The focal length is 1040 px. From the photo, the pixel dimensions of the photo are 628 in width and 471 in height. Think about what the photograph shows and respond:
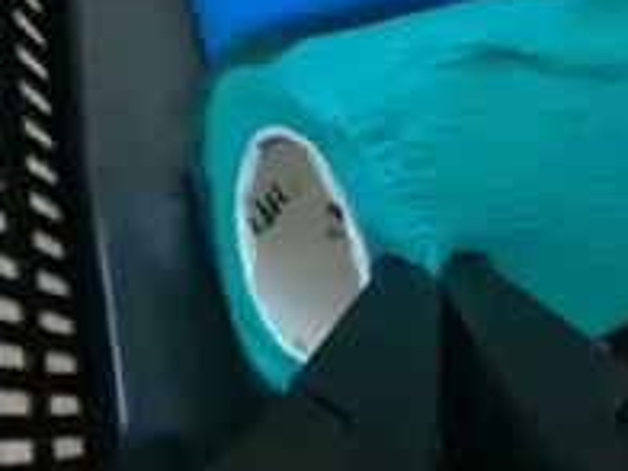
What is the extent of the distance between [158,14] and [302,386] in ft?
0.475

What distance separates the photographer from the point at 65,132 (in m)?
0.197

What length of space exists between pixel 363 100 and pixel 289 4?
0.060 meters

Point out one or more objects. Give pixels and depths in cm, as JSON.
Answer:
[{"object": "green roll", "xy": [495, 136], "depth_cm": 11.2}]

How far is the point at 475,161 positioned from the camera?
4.36 inches

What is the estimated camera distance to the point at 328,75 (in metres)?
0.112

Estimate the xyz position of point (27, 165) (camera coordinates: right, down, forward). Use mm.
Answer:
(-49, -12, 179)

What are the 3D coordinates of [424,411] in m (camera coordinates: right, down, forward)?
(0.008, 0.012, 0.073)

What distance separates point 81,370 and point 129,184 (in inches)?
1.42

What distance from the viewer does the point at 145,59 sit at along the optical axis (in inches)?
8.06

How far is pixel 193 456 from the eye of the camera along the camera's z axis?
7.50 inches

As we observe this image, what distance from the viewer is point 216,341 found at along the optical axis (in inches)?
7.66

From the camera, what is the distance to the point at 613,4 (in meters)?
0.119

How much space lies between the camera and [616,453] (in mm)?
66
